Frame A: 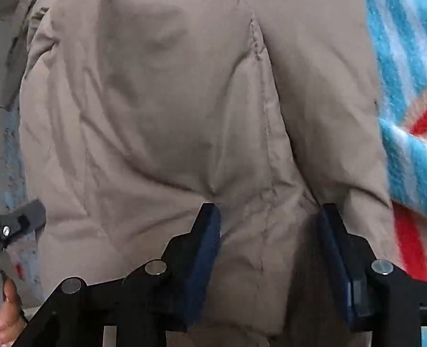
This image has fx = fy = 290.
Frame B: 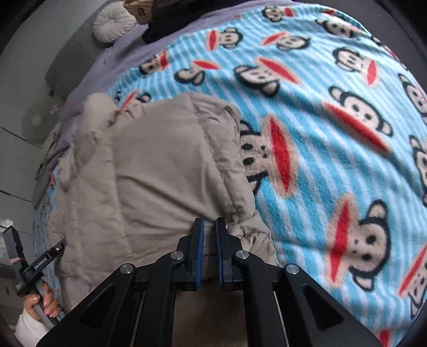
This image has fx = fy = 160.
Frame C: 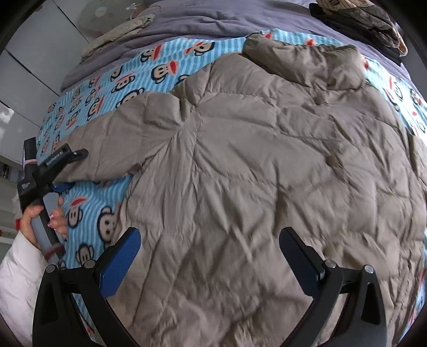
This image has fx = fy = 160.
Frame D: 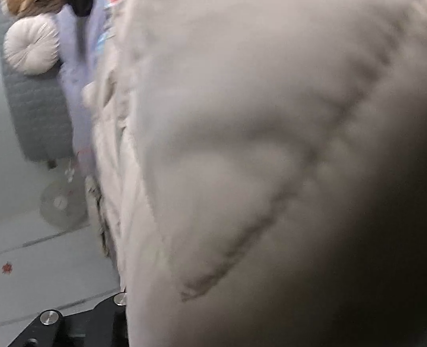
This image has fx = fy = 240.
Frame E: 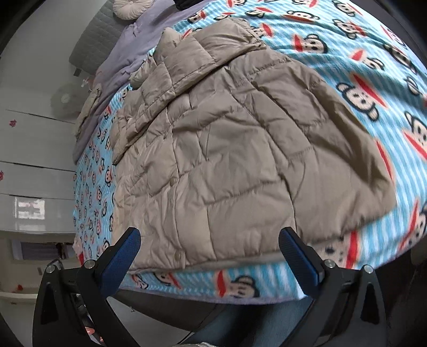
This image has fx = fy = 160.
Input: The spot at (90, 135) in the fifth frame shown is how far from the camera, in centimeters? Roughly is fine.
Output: 86 centimeters.
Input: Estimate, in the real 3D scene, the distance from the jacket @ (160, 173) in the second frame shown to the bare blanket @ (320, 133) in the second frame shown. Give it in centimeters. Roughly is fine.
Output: 14 centimeters.
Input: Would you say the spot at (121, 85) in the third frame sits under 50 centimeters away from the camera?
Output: Yes.
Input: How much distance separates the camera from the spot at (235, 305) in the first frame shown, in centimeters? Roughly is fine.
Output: 12 centimeters.
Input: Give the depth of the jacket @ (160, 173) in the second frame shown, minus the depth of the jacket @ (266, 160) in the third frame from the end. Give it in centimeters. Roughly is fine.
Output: -5 centimeters.
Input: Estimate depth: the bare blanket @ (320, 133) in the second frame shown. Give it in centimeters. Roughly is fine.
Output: 12 centimeters.
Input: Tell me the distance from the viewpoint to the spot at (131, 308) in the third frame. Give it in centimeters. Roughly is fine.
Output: 16 centimeters.
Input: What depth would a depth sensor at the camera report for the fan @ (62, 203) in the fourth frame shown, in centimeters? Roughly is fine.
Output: 198 centimeters.
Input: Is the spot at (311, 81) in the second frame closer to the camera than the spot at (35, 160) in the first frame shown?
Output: Yes.
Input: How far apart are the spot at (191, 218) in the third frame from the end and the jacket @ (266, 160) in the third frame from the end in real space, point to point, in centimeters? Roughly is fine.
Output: 11 centimeters.
